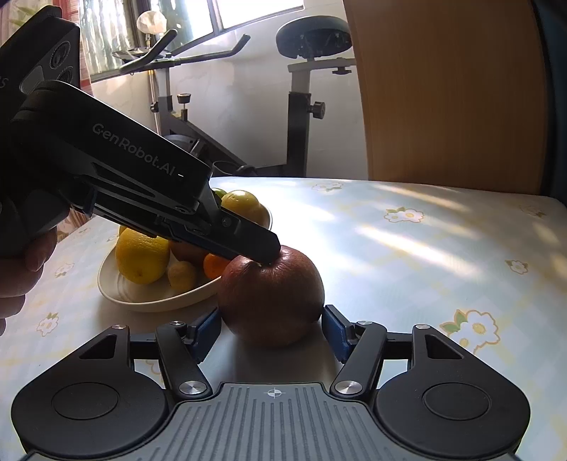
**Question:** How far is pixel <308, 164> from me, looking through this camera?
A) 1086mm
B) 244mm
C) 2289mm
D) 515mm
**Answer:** A

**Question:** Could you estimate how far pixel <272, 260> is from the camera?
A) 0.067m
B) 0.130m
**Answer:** B

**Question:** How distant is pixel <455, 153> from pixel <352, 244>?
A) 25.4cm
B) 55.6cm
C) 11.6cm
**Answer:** A

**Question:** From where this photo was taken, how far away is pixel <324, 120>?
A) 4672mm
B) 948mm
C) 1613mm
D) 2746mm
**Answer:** B

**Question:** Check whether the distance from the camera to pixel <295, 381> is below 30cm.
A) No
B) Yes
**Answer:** B

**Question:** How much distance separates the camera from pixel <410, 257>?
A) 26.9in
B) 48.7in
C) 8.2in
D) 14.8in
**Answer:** C

